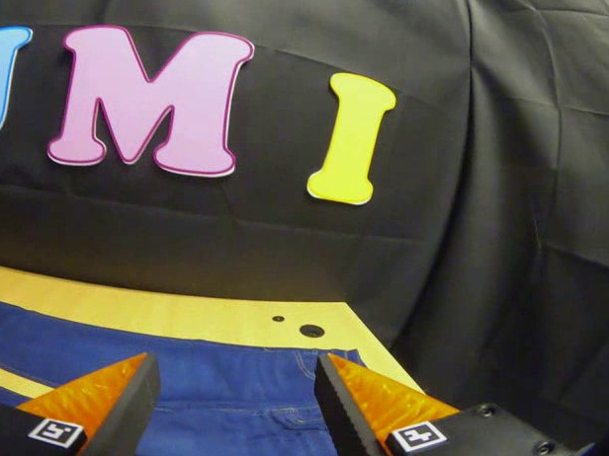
Seen from the camera, the surface at <265, 107> lies at a depth of 551 millimeters.
The surface at <265, 107> lies at a distance from the surface at <277, 70> of about 86 millimeters.
The distance from the surface at <229, 363> to the surface at <313, 314> is 304 millimeters.
Of the surface at <183, 420> and the surface at <242, 120>, the shallower in depth is the surface at <183, 420>.
The actual distance between the surface at <487, 149> and the surface at <183, 420> is close to 965 millimeters.
